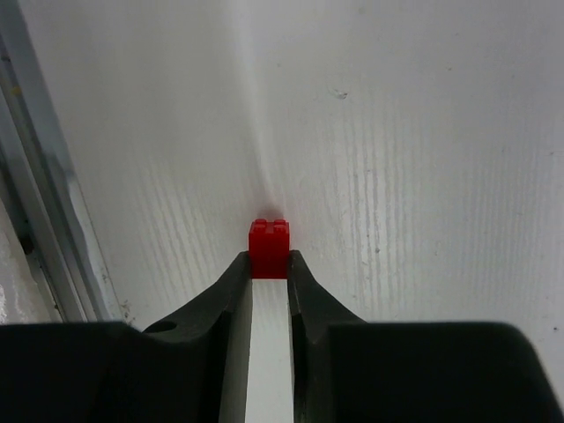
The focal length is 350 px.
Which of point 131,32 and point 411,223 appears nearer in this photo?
point 131,32

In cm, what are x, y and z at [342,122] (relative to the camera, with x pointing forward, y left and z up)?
(14.2, -2.4, 3.8)

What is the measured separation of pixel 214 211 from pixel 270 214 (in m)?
0.025

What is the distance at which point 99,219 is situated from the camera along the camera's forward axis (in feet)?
0.499

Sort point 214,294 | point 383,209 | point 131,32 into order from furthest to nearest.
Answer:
point 383,209 → point 131,32 → point 214,294

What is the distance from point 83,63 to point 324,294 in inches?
4.91

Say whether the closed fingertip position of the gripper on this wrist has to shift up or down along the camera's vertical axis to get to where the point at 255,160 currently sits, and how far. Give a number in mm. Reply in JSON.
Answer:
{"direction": "up", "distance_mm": 41}

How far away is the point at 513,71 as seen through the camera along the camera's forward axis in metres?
0.138

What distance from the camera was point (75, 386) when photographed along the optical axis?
0.031 metres

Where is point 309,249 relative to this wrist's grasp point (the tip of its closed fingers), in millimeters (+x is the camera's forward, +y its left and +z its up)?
(10, -17, 3)

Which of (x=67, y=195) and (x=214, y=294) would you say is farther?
(x=67, y=195)

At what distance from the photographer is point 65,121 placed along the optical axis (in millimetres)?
139

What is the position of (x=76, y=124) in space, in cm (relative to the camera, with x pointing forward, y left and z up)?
(13.9, 8.4, 3.6)

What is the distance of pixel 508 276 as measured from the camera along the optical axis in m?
0.166

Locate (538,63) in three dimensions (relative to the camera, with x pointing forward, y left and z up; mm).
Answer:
(137, -101, 60)

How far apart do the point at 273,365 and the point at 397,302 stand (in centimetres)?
7.0

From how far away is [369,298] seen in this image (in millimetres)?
167

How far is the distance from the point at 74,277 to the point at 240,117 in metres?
0.107

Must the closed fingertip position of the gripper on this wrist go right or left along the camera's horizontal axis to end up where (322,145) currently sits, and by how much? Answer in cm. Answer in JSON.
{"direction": "right", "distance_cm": 2.1}

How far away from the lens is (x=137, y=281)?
16.1 cm

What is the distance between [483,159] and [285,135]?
8.5 cm

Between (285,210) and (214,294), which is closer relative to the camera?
(214,294)

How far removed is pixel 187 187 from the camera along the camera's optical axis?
14.8cm

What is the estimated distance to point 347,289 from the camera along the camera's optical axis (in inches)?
6.52

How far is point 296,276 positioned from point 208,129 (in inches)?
2.80

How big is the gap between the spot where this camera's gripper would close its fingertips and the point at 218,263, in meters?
0.027

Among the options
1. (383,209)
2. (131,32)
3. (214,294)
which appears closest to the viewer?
(214,294)
